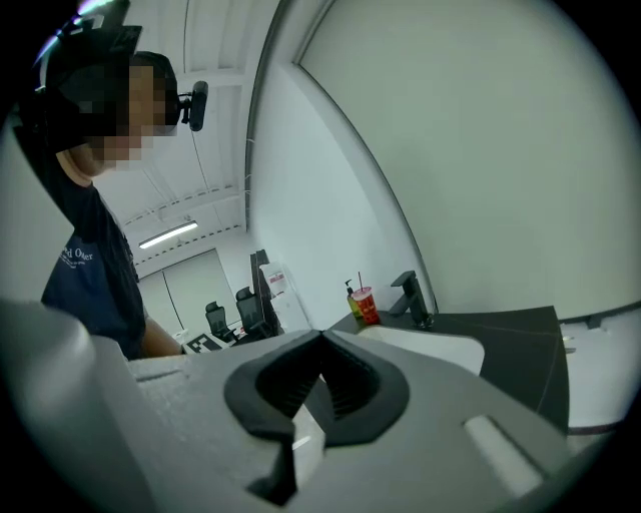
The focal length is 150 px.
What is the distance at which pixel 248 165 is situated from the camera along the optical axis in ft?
6.042

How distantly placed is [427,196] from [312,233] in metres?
0.709

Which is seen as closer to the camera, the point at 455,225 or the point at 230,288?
the point at 455,225

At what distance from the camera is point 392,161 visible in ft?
1.823

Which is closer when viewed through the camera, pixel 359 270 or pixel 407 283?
pixel 407 283

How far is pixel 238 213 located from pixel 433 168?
3.767 meters

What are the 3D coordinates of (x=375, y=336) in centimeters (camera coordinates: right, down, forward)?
(20.1, 30.6, 53.3)

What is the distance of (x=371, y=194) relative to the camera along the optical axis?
58.3 centimetres

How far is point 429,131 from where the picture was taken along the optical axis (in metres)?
0.382

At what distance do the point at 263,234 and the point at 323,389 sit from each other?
2405mm

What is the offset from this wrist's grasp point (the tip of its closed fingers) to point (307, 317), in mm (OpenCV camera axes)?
(-189, 726, 1780)

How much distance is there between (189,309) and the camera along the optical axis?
2914 millimetres

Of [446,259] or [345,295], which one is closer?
[446,259]

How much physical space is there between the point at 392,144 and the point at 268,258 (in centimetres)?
260.8

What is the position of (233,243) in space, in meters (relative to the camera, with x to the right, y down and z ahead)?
(-2.404, -0.354, 3.740)

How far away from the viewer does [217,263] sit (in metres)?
3.519

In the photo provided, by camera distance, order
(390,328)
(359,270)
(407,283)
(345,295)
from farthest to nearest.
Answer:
(345,295) → (359,270) → (390,328) → (407,283)

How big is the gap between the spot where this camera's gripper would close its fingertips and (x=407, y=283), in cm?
39.8

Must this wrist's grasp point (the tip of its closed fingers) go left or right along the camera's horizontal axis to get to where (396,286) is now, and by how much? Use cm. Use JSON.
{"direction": "right", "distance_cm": 21.2}

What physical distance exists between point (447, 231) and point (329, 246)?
0.617 metres

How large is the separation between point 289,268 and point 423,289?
4.740ft

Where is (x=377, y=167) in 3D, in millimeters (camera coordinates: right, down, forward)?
(258, -427, 643)

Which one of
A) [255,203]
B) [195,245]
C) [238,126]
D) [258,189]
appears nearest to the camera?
[238,126]

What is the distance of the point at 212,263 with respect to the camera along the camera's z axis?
11.347 ft

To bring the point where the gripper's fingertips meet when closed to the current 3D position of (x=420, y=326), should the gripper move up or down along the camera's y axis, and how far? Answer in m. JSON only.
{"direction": "down", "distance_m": 0.168}

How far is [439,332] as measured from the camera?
0.346 m

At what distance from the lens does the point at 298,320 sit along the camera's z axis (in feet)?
5.941
